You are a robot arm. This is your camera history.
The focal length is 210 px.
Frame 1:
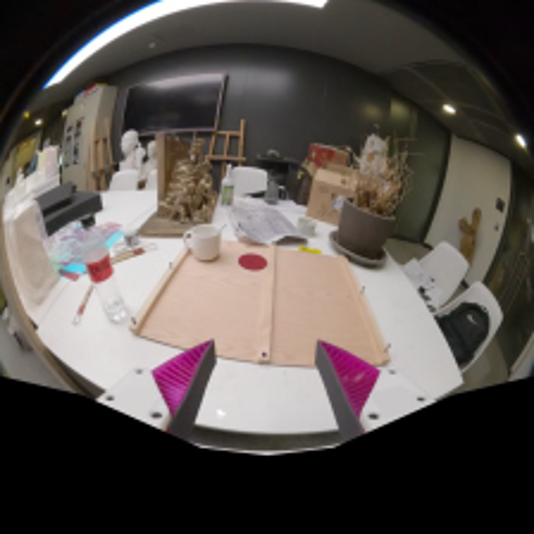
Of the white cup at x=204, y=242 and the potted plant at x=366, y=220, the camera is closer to the white cup.
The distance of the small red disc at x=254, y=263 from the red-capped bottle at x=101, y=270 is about 43.7 cm.
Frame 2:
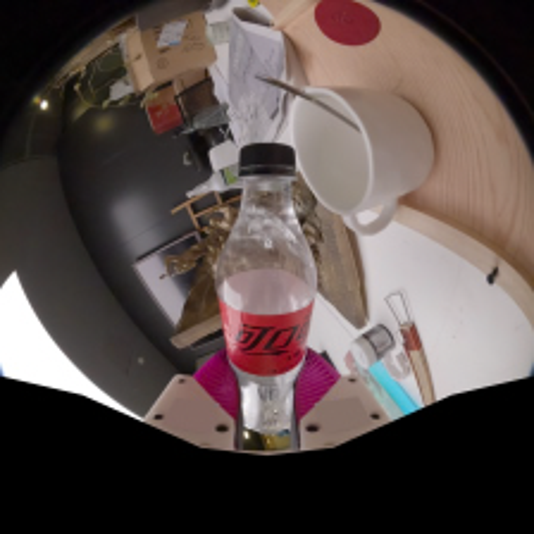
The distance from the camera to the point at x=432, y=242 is 14.7 cm.
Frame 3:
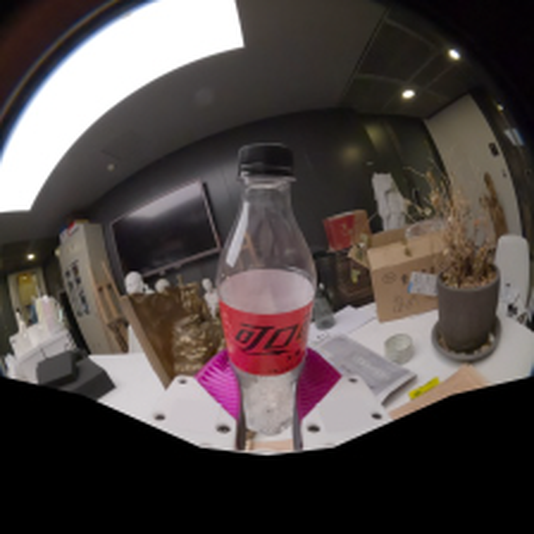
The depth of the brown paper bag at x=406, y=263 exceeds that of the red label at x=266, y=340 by 50.6 cm.
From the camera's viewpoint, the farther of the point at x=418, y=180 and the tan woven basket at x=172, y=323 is the point at x=418, y=180.
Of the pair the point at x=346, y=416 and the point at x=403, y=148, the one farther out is the point at x=403, y=148.
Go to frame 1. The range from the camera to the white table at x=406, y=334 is 45.3 cm.
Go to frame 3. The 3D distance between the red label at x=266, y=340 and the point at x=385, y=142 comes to 350.9 cm.
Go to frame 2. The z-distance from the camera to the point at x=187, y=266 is 52.5 cm.
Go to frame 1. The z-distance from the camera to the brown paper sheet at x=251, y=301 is 49.9 cm.
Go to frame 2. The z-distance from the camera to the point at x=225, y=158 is 129.0 cm.
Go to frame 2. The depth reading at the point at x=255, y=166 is 8.0 cm.
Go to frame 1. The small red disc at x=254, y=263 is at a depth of 63.7 cm.
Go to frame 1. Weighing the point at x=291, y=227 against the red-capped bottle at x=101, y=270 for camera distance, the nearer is the red-capped bottle at x=101, y=270.
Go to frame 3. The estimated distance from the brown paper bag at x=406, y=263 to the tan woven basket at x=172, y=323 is 79.0 cm.
